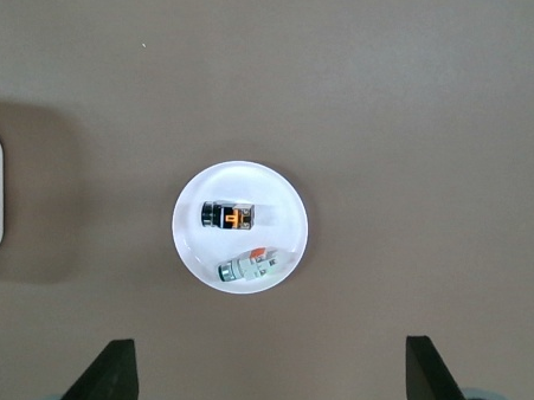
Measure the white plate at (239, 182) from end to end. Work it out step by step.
True size ≈ 18.4 cm
Edges: (172, 227), (307, 227)
Size in the image = 307 − 172 = 135 px
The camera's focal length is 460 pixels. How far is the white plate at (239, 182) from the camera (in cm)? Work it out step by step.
Depth = focal length × true size ÷ size in the image = 460 × 18.4 ÷ 135 = 62.7 cm
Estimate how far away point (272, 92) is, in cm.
61.1
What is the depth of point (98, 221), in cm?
64.7
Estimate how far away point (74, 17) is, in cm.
61.0
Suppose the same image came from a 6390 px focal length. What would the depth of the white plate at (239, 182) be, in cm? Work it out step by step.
Depth = focal length × true size ÷ size in the image = 6390 × 18.4 ÷ 135 = 870.9 cm
